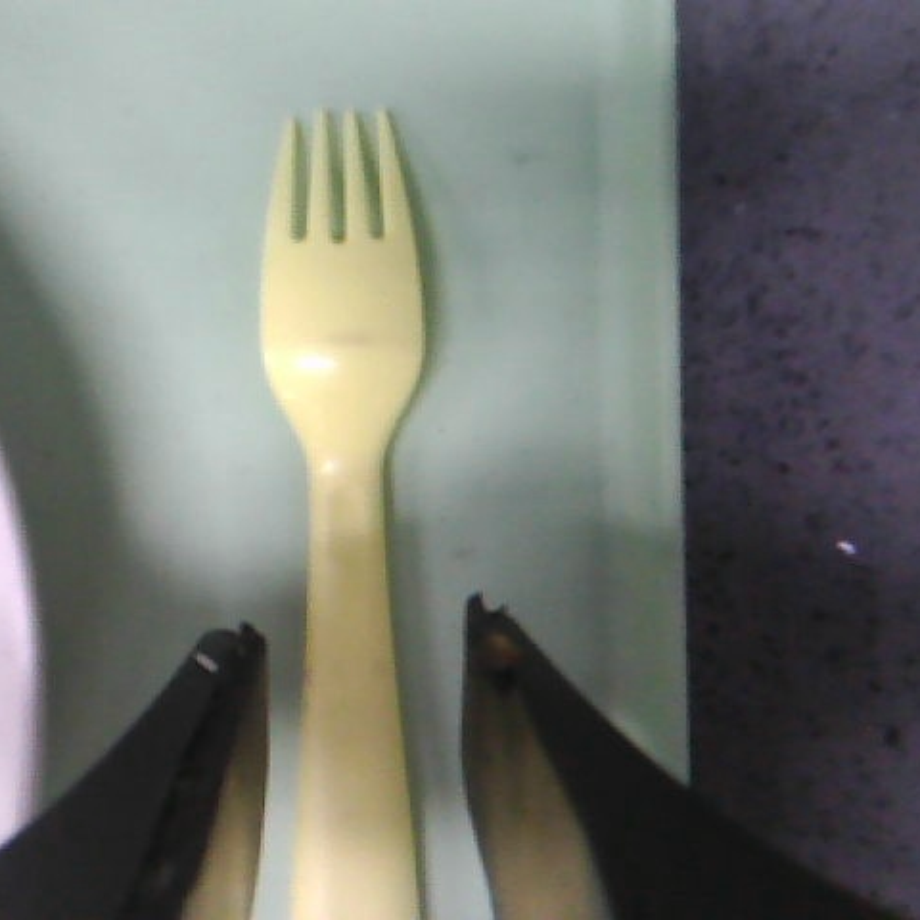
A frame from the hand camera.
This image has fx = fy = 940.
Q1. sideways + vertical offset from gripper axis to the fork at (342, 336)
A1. 0.003 m to the left and 0.033 m up.

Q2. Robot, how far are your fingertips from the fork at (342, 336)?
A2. 0.059 m.

